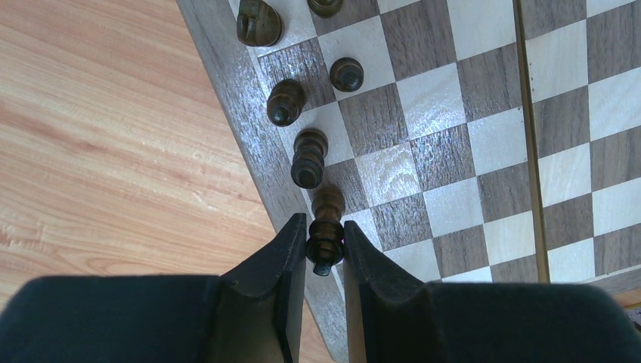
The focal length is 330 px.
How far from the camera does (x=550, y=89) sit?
6.27 inches

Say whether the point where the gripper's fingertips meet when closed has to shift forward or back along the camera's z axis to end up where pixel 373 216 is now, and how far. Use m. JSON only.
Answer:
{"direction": "forward", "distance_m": 0.035}

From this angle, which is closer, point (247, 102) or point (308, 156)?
point (308, 156)

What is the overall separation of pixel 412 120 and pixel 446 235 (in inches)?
2.83

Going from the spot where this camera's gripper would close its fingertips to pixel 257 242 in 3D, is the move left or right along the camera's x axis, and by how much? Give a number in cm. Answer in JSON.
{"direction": "left", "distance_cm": 4.5}

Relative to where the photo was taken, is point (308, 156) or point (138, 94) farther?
point (138, 94)

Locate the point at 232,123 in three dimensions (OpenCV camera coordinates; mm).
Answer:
(-47, -31, 164)

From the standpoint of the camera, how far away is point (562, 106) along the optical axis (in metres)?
0.163

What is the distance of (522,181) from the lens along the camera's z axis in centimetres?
17.7

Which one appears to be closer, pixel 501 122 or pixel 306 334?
pixel 501 122

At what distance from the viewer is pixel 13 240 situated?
214 millimetres

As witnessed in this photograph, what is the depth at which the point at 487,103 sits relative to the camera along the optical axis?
0.529 ft

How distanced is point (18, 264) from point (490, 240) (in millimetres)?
310

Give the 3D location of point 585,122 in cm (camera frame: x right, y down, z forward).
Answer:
(13.3, -3.2, 16.6)

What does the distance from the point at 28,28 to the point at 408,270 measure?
24.6cm

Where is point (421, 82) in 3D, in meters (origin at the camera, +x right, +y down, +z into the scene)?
(0.046, -0.049, 0.157)

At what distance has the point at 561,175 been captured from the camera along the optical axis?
177 mm

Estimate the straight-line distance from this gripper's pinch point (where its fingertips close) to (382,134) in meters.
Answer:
0.056

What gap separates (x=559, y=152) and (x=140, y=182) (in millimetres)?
241

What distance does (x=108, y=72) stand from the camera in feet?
0.580

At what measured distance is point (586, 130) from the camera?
168 mm

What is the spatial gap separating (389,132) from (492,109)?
52mm

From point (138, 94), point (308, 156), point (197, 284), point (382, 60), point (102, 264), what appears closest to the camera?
point (197, 284)

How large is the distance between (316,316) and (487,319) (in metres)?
0.196

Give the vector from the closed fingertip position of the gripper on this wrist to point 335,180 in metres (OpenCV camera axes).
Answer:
(0.006, -0.021, 0.027)

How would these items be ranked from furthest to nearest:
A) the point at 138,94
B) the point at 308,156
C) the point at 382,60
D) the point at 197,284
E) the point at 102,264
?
1. the point at 102,264
2. the point at 138,94
3. the point at 382,60
4. the point at 308,156
5. the point at 197,284

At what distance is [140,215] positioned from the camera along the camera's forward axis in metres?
0.209
